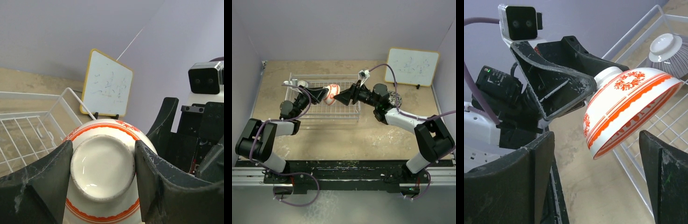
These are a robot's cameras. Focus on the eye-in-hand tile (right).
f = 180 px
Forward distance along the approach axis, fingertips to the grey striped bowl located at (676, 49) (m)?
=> roughly 0.235 m
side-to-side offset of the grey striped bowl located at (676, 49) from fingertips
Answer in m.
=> 0.153 m right
